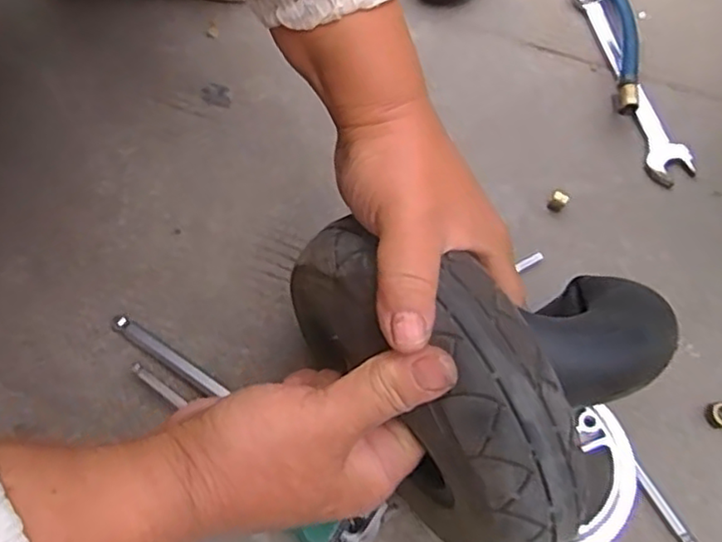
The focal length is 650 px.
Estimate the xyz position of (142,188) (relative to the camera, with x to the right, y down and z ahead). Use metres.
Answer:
(-0.166, -0.062, 0.470)

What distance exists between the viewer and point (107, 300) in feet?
1.437

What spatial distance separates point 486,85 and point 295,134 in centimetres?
16.3

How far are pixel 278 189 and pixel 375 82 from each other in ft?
0.692

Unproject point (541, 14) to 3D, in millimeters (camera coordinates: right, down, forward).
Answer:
(152, -222, 562)

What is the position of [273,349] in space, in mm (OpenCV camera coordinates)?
(-61, 50, 438)

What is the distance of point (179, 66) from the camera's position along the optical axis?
0.512m

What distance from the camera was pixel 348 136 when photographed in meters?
0.296

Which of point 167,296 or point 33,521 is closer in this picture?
point 33,521

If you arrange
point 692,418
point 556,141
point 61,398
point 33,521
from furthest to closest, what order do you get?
1. point 556,141
2. point 692,418
3. point 61,398
4. point 33,521

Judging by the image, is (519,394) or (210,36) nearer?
(519,394)

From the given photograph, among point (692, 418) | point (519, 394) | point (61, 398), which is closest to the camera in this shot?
point (519, 394)

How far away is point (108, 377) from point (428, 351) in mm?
260

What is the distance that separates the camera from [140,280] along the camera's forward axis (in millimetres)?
446

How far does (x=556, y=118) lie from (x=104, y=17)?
0.387 metres

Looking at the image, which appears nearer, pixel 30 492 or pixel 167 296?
pixel 30 492

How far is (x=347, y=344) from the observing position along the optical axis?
0.294 metres

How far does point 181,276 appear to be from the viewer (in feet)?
1.481

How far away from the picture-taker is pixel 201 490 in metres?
0.244

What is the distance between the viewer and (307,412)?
254 millimetres

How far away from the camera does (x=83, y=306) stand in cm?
43.7

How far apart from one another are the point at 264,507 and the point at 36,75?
42.2 centimetres

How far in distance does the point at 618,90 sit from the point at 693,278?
0.509ft
